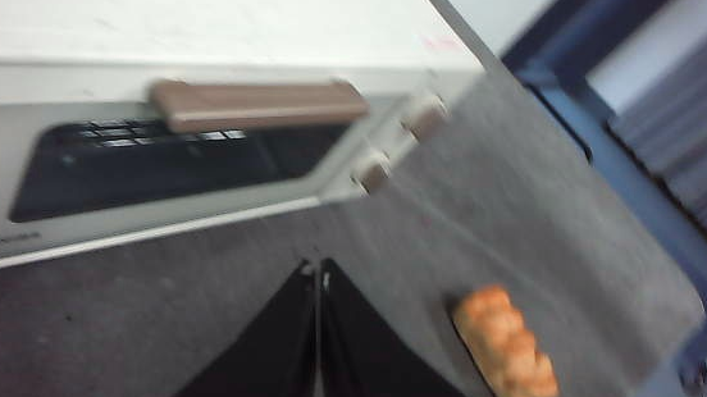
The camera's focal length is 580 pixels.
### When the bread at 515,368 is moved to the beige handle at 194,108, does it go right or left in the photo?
left

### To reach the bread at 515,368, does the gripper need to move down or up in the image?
down

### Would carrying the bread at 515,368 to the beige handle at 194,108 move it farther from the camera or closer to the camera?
closer

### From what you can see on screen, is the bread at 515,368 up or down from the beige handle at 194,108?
down

